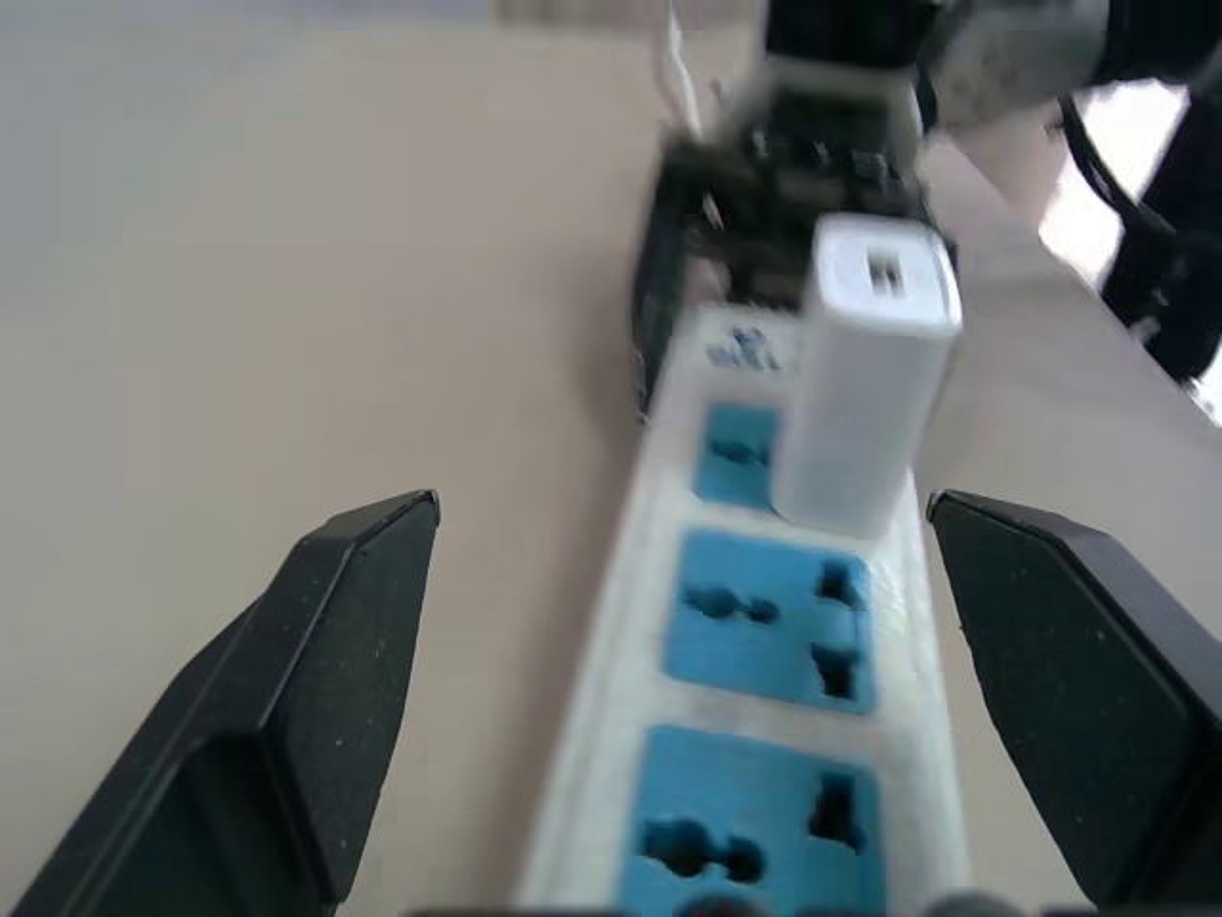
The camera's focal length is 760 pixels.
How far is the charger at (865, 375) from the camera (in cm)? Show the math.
Physical span ≈ 2.1 cm
Edges: (800, 364), (938, 389)
Apparent span = √((938 − 800)² + (389 − 364)²) = 140 px
Depth = focal length × physical span ÷ apparent span = 760 × 2.1 ÷ 140 = 11.4 cm
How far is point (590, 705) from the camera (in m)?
0.113
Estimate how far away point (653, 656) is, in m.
0.118
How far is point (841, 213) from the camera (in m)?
0.209
